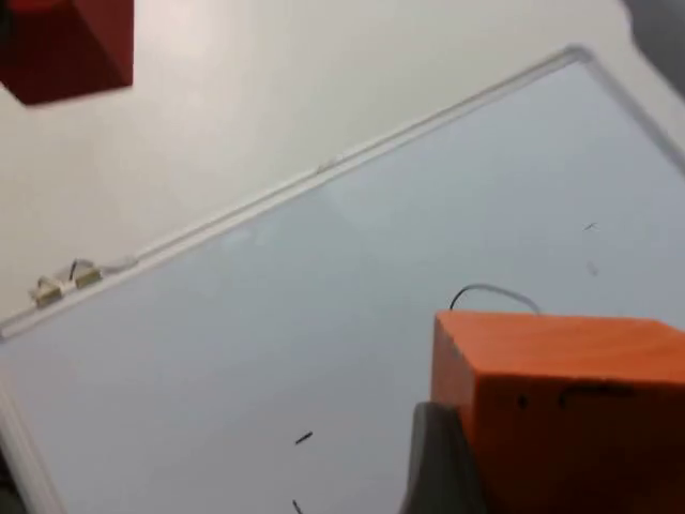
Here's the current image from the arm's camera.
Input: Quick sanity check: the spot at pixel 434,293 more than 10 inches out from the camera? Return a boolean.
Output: true
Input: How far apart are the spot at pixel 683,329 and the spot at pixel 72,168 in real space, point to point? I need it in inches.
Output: 19.8 inches
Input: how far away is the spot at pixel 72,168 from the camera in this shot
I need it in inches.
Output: 20.8 inches
